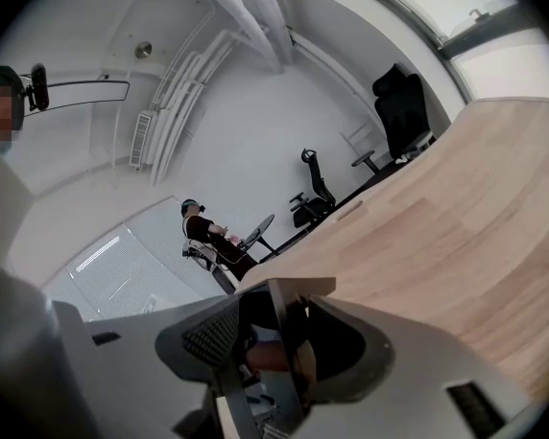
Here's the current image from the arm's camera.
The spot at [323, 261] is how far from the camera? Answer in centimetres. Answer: 38.2 cm
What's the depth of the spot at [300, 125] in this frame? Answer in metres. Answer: 1.720 m
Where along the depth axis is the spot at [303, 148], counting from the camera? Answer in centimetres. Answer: 184.1 cm
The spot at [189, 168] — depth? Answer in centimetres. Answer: 234.8 cm
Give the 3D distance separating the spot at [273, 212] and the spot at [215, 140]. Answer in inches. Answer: 58.3 in
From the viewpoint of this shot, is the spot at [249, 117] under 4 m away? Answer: yep
